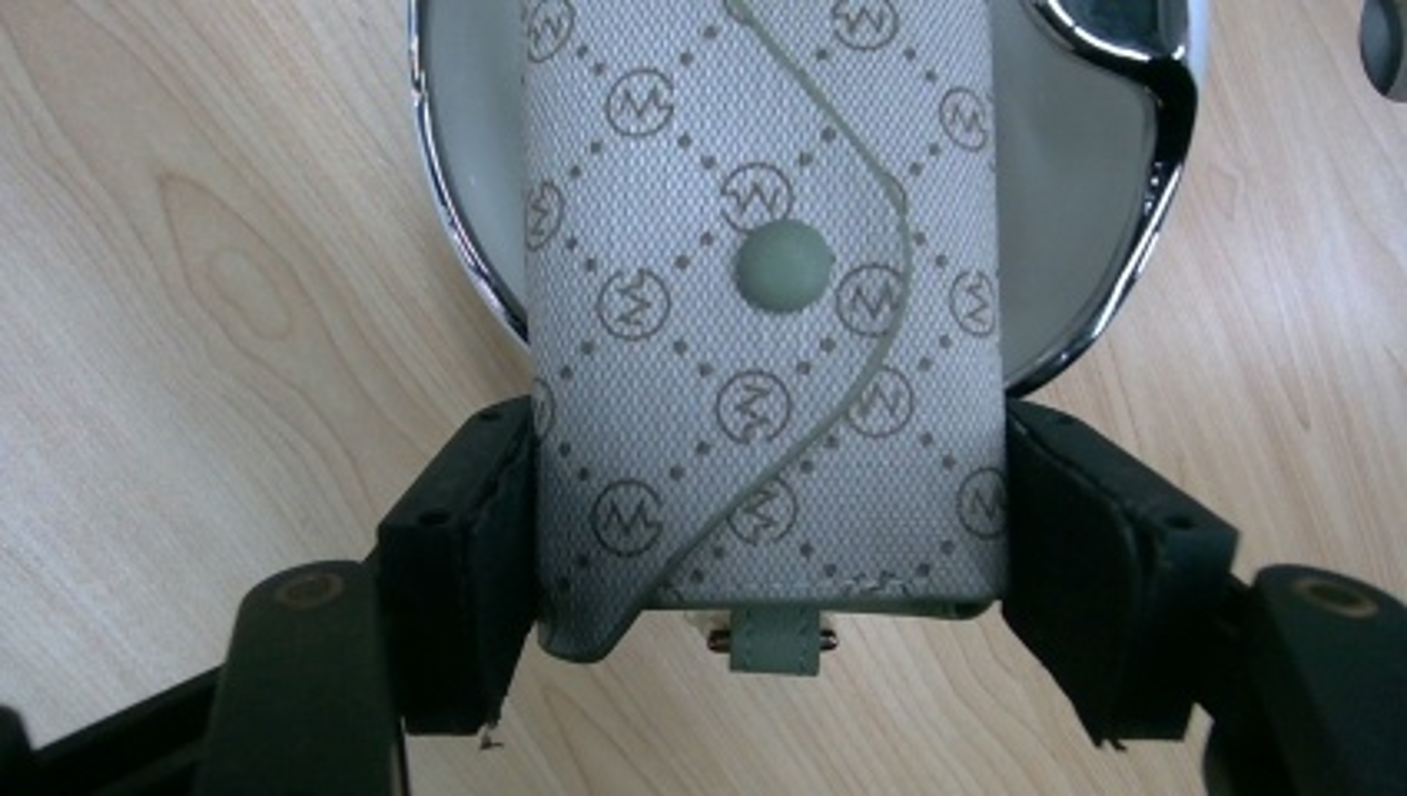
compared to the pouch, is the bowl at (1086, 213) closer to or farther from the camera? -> Farther
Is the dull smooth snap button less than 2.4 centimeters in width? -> Yes
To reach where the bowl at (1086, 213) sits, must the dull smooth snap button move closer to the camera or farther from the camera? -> Farther
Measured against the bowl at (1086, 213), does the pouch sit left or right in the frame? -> Left
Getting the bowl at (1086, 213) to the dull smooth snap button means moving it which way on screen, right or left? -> Left
